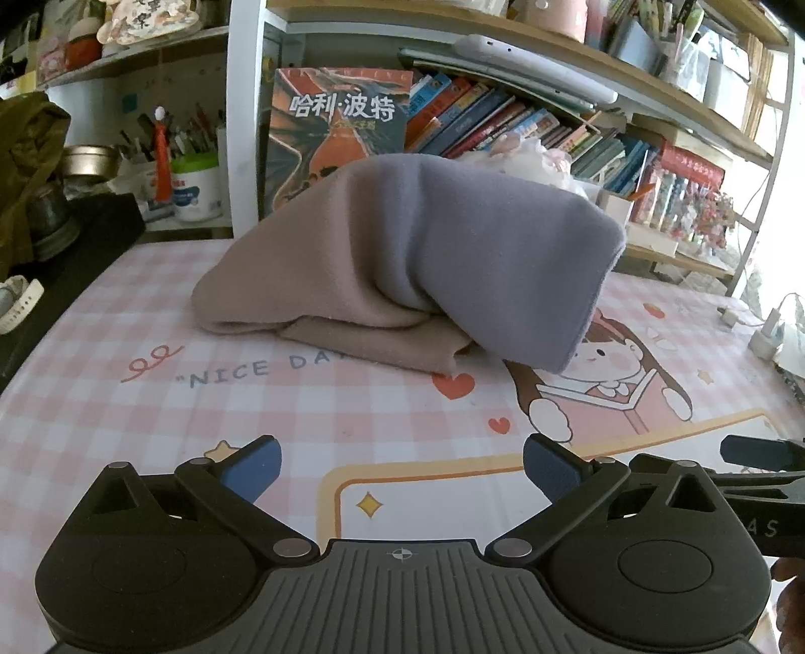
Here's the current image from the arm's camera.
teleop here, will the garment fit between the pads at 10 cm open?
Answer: no
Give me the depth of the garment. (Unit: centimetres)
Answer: 27.7 cm
